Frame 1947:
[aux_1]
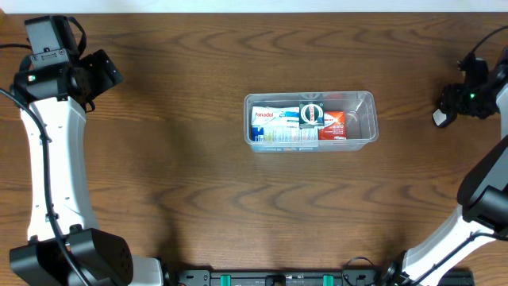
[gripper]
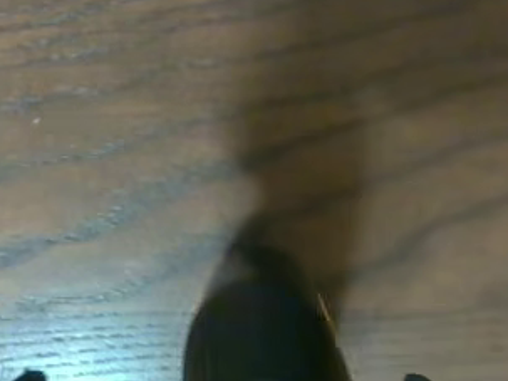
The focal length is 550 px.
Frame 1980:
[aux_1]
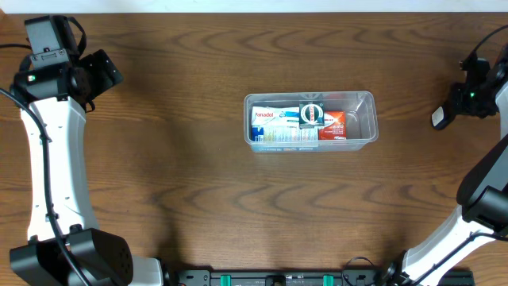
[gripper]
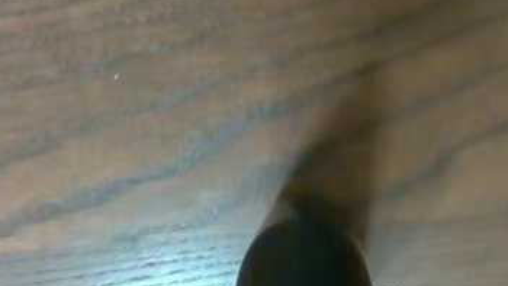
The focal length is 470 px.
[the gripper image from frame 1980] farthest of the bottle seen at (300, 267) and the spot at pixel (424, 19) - The spot at pixel (424, 19)
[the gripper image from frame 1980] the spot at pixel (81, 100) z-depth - 18.1 centimetres
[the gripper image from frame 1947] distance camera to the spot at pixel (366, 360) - 17.2 centimetres
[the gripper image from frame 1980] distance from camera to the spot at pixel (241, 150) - 17.3 centimetres
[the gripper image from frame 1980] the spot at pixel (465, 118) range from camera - 15.8 centimetres
